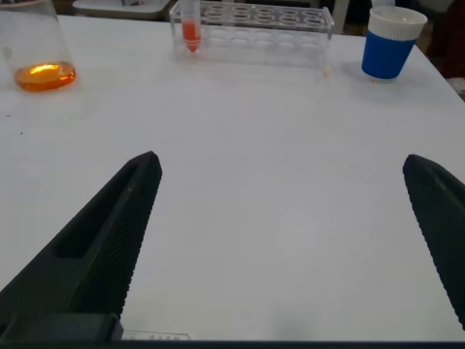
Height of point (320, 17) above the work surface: 0.067 metres.
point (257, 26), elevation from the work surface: 0.055 metres.
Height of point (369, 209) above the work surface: 0.000 metres.
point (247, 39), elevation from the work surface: 0.040 metres.
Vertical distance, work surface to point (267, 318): 0.000 metres.
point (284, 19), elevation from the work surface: 0.070 metres.
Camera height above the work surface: 0.227 metres.
